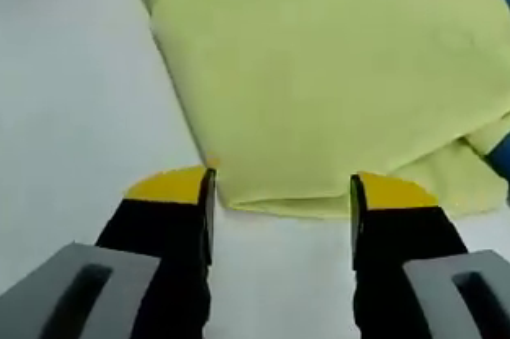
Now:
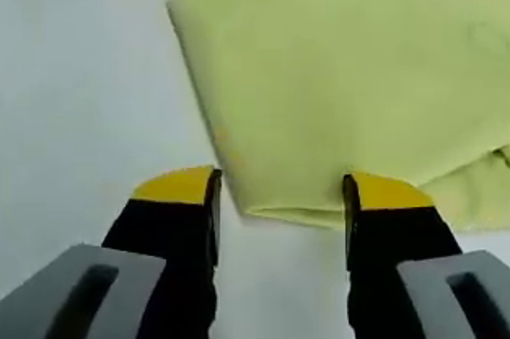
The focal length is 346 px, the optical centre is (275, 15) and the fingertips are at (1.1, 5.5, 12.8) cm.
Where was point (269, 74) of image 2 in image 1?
[244, 82]
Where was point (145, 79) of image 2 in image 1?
[134, 94]
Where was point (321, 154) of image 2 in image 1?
[294, 151]
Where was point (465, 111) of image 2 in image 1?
[427, 105]
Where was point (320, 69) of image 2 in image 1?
[291, 76]
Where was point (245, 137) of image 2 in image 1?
[224, 139]
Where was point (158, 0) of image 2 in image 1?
[142, 24]
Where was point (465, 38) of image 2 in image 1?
[429, 38]
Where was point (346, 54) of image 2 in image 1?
[315, 62]
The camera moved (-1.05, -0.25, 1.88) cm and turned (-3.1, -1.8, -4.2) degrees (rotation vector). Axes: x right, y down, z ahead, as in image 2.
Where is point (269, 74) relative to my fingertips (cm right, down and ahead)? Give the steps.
Same point in image 1: (244, 82)
Lens distortion: too large to triangulate
Estimated depth: about 16.3 cm
Right of the camera = (x - centre x) * depth / focal length = (269 - 275) * 16.3 / 346 = -0.3 cm
Down from the camera = (y - centre y) * depth / focal length = (74 - 15) * 16.3 / 346 = 2.8 cm
From the fingertips = (right, down, depth) - fingertips = (-0.3, 2.8, 16.3) - (1.1, 5.5, 12.8) = (-1.4, -2.7, 3.5) cm
Would the fingertips close on that exact spot? no
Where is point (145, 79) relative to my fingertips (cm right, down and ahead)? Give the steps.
Same point in image 1: (134, 94)
Lens distortion: too large to triangulate
Estimated depth: about 15.8 cm
Right of the camera: about -6.3 cm
Down from the camera: about 3.1 cm
From the fingertips = (right, down, depth) - fingertips = (-6.3, 3.1, 15.8) - (1.1, 5.5, 12.8) = (-7.4, -2.4, 3.0) cm
Would the fingertips close on that exact spot? no
